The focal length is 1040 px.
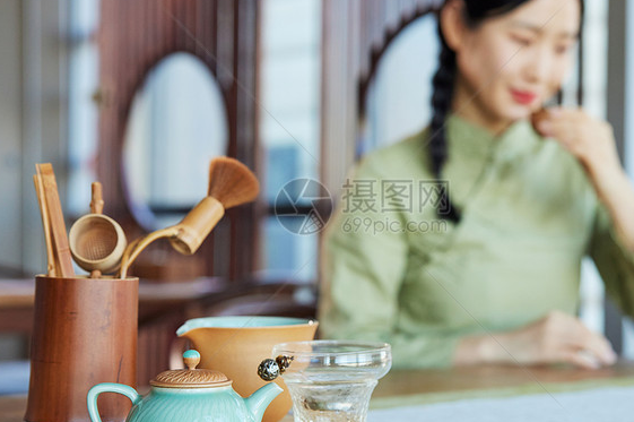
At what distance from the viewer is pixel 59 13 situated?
222 inches

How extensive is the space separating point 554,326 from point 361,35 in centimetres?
69

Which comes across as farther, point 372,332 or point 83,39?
point 83,39

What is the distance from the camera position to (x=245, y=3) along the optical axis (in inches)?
166

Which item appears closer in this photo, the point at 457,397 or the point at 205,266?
the point at 457,397

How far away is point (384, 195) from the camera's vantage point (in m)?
0.98

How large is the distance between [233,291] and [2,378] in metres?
0.97

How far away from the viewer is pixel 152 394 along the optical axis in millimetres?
646

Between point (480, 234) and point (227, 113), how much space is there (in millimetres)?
2675

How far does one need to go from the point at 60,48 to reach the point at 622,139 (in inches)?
147

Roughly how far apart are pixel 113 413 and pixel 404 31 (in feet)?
4.20

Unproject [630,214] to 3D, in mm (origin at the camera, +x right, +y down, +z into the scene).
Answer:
(486, 5, 1595)

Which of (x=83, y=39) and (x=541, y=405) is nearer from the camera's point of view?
(x=541, y=405)

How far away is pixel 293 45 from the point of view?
397cm

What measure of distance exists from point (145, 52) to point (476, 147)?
11.8 ft

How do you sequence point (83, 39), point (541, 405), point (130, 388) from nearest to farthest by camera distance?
point (130, 388) → point (541, 405) → point (83, 39)

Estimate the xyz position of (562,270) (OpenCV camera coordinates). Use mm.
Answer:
(397, 97, 1669)

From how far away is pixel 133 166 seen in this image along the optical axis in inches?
186

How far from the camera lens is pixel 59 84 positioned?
566cm

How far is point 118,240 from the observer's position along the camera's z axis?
2.40 feet

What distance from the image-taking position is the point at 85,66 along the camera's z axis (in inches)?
218

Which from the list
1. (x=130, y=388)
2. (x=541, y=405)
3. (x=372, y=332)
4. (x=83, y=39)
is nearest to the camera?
(x=130, y=388)

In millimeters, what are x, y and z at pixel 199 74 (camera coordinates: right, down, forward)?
(-502, -585, 4474)
